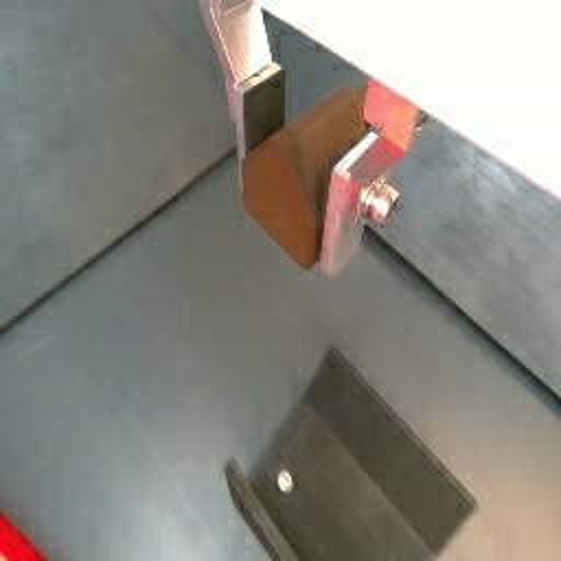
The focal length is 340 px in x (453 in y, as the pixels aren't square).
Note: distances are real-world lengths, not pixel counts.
range the spot at (x=476, y=229) to the spot at (x=367, y=415) - 16.7 centimeters
distance between the spot at (x=126, y=312) and the spot at (x=507, y=454) - 32.7 centimeters
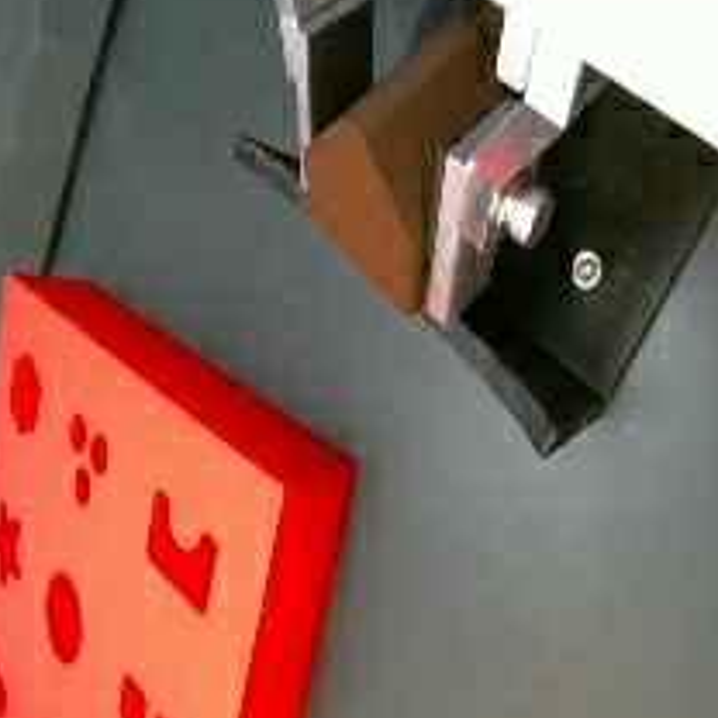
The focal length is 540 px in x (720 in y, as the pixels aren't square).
range the spot at (x=308, y=136) to the spot at (x=264, y=139) - 13.4 centimeters
distance between the spot at (x=650, y=453) and the spot at (x=288, y=233) - 17.0 centimeters
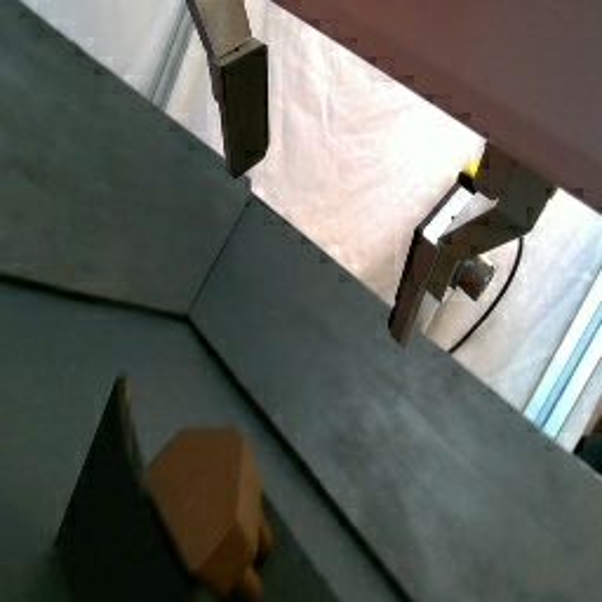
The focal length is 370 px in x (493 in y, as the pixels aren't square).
range the spot at (x=69, y=318) to the spot at (x=163, y=530) - 25.2 centimeters
distance between the spot at (x=502, y=502) and the spot at (x=368, y=563) - 13.4 centimeters
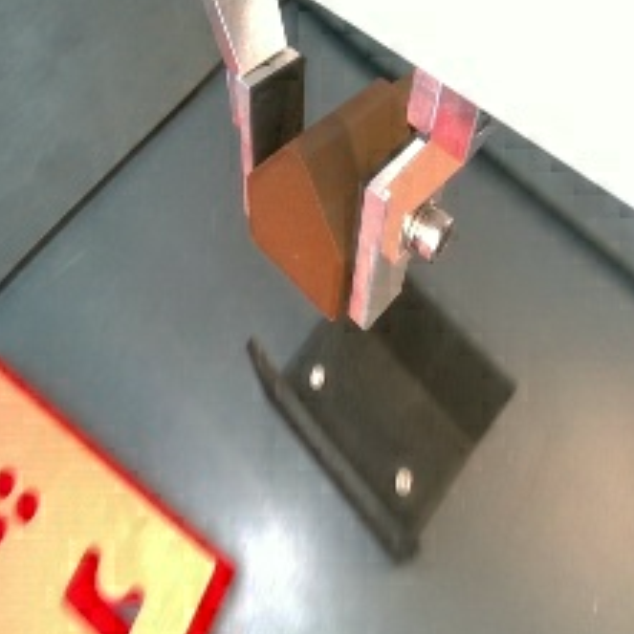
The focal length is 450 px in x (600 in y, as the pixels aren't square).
range the spot at (x=81, y=337) to the spot at (x=549, y=603) - 34.8 centimeters
distance between the spot at (x=509, y=58) and the spot at (x=156, y=121) - 37.6 centimeters
